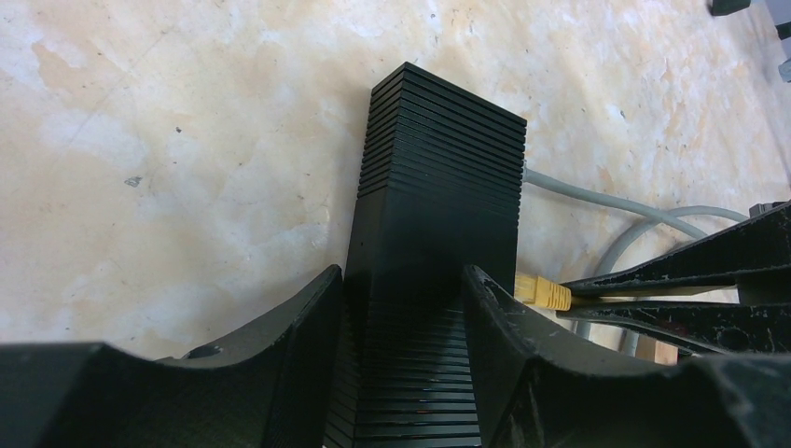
Is the yellow plug lost if only the left half of the frame is kept?
Options: no | yes
Answer: yes
To set a sponge in the same half of the image as the yellow plug, should the robot put it in the right or left half?
Options: left | right
Answer: right
